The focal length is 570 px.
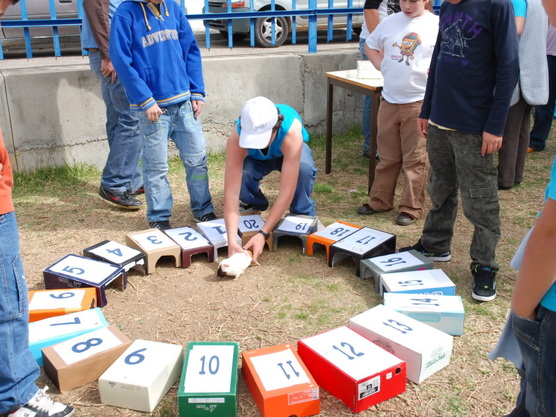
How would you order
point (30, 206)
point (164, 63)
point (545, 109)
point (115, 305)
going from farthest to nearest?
point (545, 109), point (30, 206), point (164, 63), point (115, 305)

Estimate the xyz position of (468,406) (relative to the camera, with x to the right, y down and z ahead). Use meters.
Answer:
(0.81, 0.84, 2.42)

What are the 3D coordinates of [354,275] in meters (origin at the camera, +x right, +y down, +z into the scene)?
(0.48, 0.42, 3.60)

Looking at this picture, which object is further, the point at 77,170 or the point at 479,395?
the point at 77,170

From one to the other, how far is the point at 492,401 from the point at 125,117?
338 cm

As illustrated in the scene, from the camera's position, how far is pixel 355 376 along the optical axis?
2352mm

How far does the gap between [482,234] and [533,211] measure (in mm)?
1567

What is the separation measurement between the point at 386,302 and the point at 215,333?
0.92 meters

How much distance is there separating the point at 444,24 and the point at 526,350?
222cm

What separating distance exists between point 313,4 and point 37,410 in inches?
197

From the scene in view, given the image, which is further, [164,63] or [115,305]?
[164,63]

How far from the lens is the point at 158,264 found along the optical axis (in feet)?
12.4

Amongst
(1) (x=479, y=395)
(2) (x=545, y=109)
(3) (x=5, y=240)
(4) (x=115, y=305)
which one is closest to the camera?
(3) (x=5, y=240)

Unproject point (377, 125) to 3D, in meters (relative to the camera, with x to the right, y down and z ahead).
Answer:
(0.80, -0.66, 4.55)

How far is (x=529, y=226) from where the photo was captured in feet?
14.0

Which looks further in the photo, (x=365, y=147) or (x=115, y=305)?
(x=365, y=147)

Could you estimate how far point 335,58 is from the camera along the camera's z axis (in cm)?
620

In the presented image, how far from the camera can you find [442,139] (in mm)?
3316

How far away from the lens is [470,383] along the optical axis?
257cm

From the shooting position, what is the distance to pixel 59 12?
8032mm

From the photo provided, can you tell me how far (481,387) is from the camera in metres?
2.54

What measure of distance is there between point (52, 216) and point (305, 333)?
8.50ft

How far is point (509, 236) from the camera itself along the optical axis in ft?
13.5
